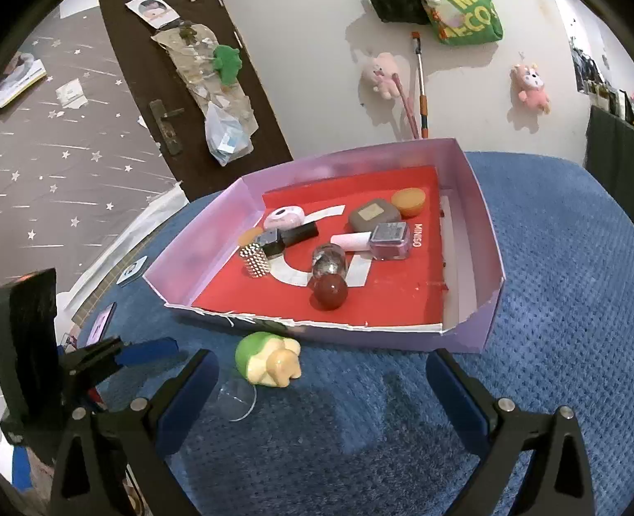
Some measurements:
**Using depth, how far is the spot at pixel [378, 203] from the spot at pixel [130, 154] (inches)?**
~32.7 inches

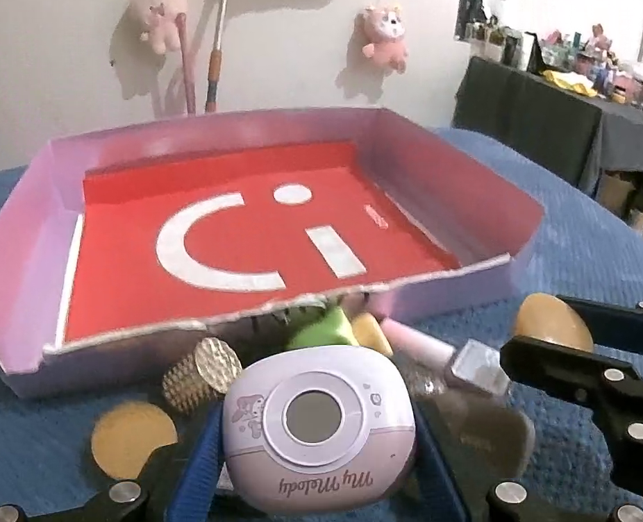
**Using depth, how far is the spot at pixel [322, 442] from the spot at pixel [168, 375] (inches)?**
~4.4 inches

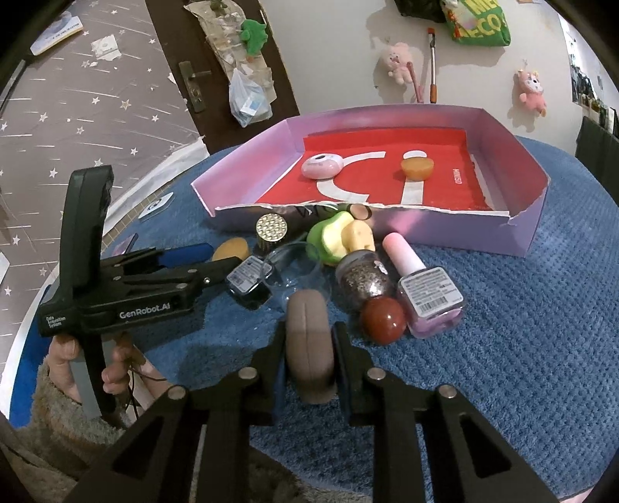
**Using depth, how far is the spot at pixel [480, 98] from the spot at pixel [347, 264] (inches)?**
~54.5 inches

